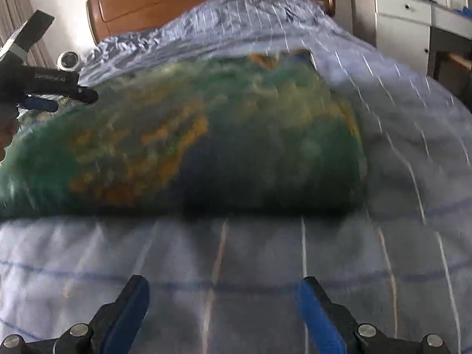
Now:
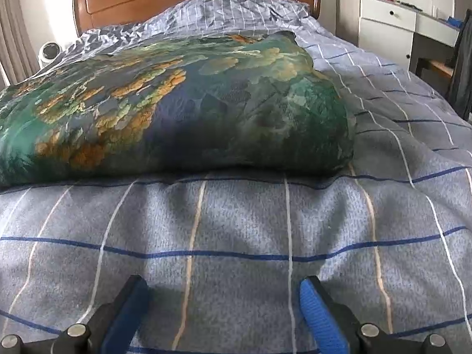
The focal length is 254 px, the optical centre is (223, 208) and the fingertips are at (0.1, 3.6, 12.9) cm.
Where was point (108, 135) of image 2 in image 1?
[138, 180]
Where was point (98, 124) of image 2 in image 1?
[127, 168]
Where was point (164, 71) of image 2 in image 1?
[188, 117]
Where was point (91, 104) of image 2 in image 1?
[120, 147]
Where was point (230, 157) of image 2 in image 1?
[251, 202]
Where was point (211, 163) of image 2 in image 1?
[233, 206]
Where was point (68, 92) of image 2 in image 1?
[95, 129]
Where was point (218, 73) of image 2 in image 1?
[240, 123]
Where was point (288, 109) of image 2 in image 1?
[305, 158]
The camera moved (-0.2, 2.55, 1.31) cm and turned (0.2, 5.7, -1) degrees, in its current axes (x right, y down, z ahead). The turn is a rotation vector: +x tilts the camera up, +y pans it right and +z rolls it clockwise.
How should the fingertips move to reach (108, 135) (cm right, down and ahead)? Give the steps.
In image 1: (138, 180)
Lens distortion: too large to triangulate
Depth ≈ 14.2 cm
Right of the camera ≈ -7.2 cm
Down from the camera ≈ -4.5 cm
Offset = (right, down, depth) - fingertips = (-7.2, -4.5, 14.2) - (0.1, 3.6, 12.9) = (-7.3, -8.1, 1.3) cm
Would the fingertips close on that exact spot? no
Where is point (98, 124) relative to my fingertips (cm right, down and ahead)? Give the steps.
In image 1: (127, 168)
Lens distortion: too large to triangulate
Depth ≈ 14.2 cm
Right of the camera ≈ -8.0 cm
Down from the camera ≈ -5.4 cm
Offset = (right, down, depth) - fingertips = (-8.0, -5.4, 14.2) - (0.1, 3.6, 12.9) = (-8.1, -9.0, 1.3) cm
Would the fingertips close on that exact spot? no
